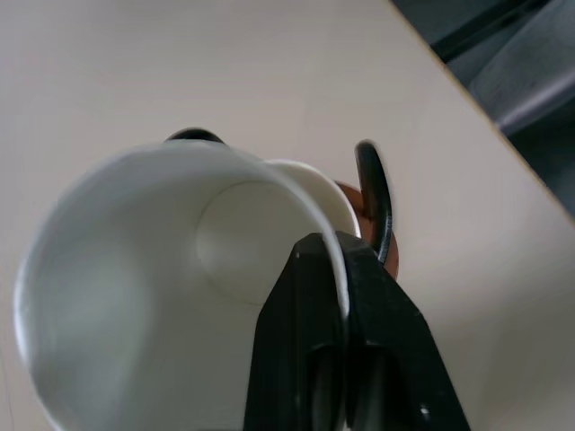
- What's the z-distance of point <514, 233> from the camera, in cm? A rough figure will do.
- 21 cm
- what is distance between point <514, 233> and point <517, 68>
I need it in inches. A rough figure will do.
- 11 in
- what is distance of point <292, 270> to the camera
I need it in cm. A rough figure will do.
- 7 cm
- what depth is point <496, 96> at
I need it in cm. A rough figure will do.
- 41 cm
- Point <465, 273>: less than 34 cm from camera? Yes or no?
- Yes
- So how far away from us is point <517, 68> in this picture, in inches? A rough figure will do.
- 15 in
